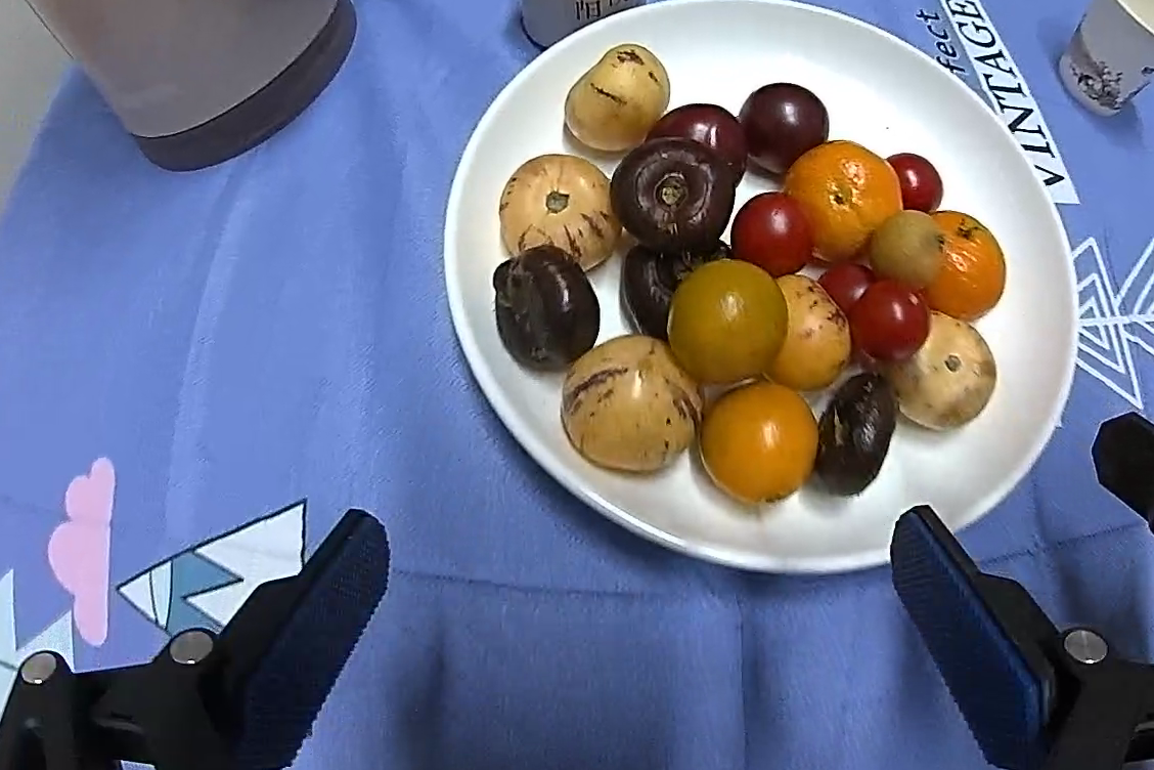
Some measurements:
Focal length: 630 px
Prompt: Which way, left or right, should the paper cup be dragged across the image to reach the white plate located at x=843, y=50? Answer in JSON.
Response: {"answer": "left"}

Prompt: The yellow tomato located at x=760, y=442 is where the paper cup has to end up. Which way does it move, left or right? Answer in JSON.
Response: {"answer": "left"}

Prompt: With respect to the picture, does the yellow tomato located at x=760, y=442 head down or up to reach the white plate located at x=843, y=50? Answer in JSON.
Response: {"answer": "up"}

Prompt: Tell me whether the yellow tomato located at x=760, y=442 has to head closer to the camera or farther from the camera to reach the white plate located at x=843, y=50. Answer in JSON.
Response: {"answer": "farther"}

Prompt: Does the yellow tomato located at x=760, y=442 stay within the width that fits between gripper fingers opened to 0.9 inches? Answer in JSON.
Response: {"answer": false}

